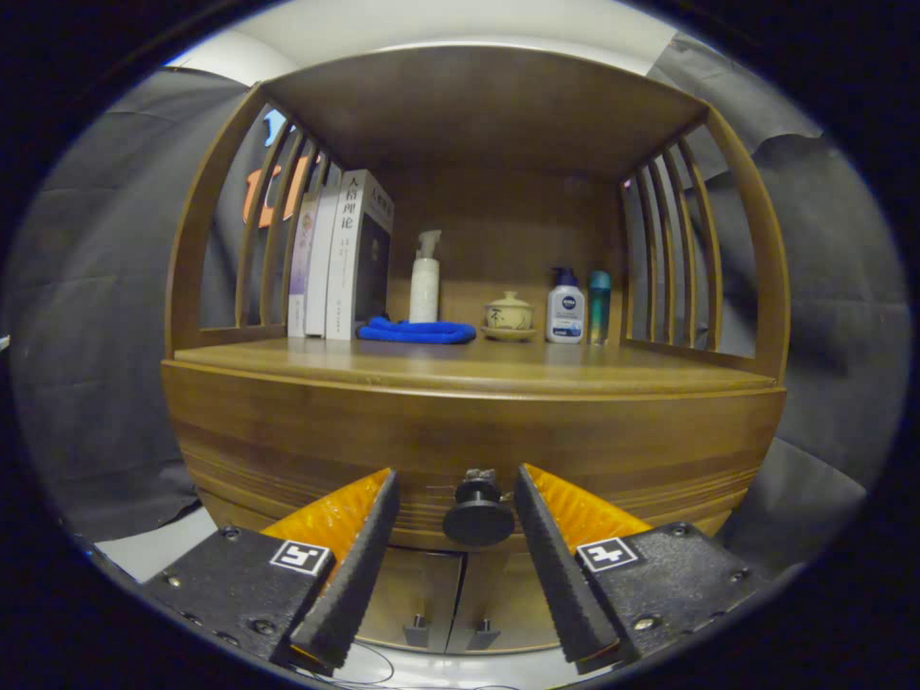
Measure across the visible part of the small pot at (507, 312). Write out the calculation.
Actual size: about 6.9 cm
Edge pixels: (485, 308), (532, 311)
Size in pixels = sqrt((532 - 485)^2 + (311 - 308)^2) = 47 px
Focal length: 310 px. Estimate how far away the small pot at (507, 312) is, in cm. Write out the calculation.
Distance from the camera = focal length * actual size / size in pixels = 310 * 6.9 / 47 = 45.5 cm
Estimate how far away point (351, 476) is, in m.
0.169
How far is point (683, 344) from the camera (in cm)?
31.8
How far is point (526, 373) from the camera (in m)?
0.197
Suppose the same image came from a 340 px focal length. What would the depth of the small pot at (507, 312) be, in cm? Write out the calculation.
Distance from the camera = focal length * actual size / size in pixels = 340 * 6.9 / 47 = 49.9 cm
